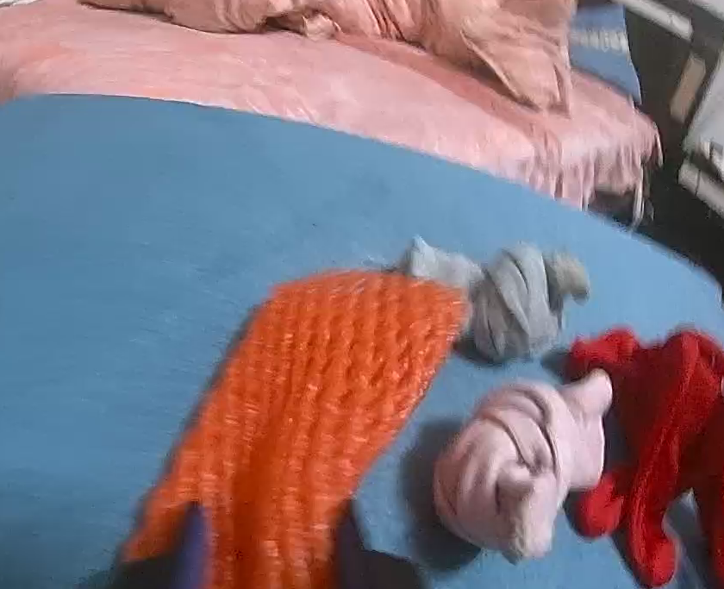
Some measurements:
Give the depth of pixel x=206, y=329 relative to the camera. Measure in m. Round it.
about 0.18 m
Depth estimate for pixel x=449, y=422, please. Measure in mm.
about 177 mm
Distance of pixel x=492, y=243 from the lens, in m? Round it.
about 0.29 m
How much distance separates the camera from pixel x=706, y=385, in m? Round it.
about 0.15 m
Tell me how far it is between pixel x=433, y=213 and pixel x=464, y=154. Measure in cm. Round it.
about 38 cm
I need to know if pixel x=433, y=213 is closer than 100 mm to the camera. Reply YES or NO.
NO
